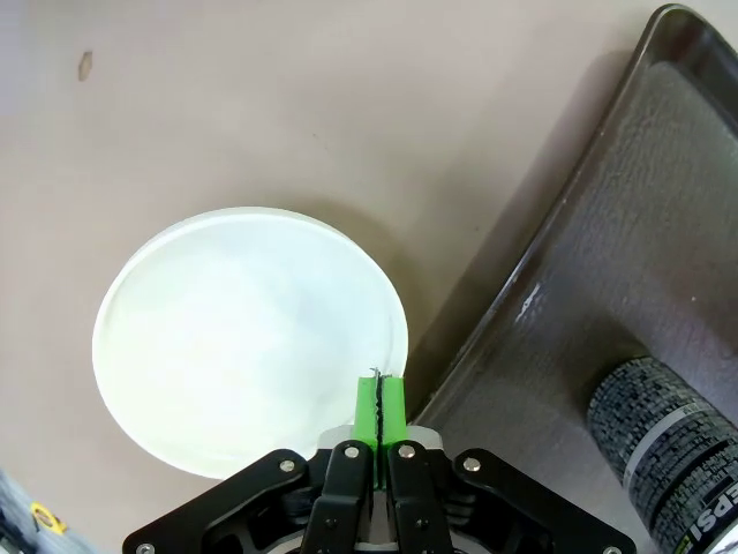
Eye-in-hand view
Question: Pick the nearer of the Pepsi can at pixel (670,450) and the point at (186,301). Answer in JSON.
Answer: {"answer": "Pepsi can at pixel (670,450)"}

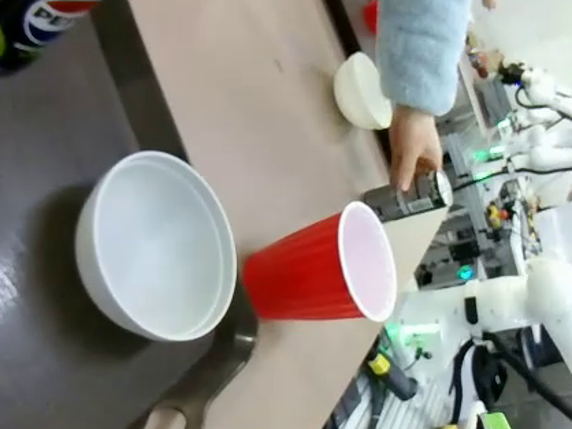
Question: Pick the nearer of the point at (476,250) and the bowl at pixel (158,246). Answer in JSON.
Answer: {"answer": "bowl at pixel (158,246)"}

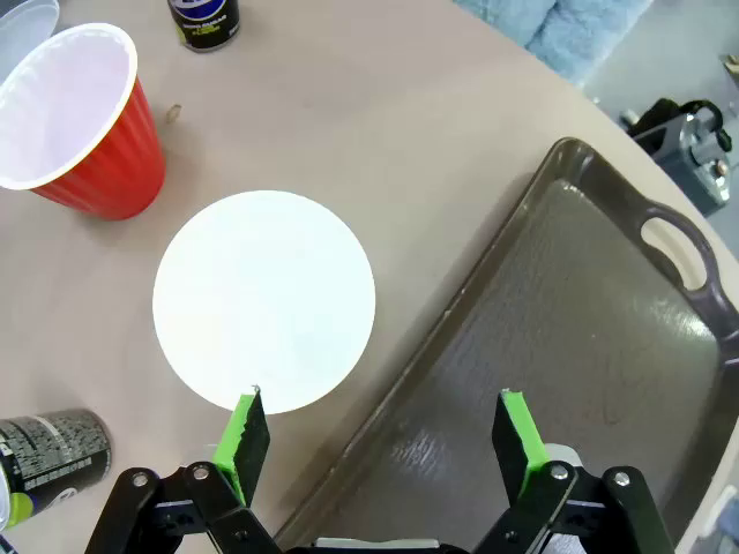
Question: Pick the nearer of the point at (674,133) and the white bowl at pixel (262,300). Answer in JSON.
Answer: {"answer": "white bowl at pixel (262,300)"}

